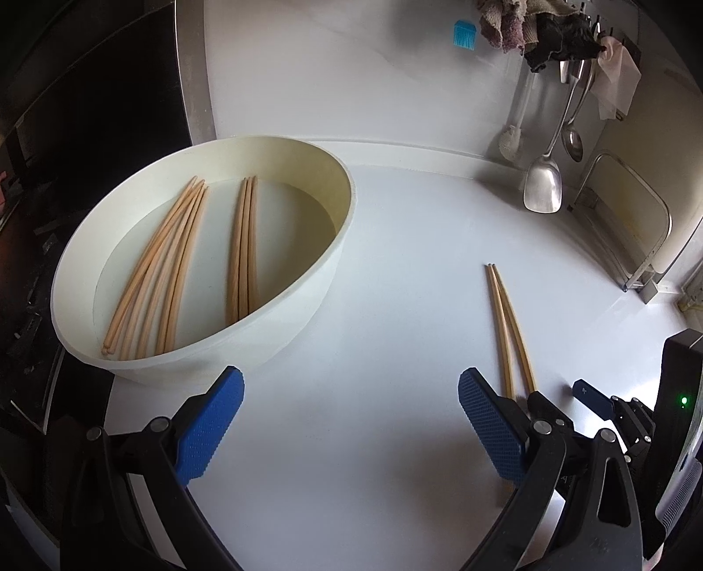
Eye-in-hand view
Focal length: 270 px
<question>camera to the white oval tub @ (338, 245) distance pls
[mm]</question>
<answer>154 mm.</answer>
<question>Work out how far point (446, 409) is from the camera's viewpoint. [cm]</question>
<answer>17.5 cm.</answer>
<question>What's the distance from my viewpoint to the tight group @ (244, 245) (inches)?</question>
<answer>8.8 in.</answer>
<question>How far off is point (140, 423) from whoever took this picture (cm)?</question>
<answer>14.3 cm.</answer>
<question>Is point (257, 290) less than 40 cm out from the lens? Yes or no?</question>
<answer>Yes.</answer>
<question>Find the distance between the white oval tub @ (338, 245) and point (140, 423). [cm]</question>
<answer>20.2 cm.</answer>
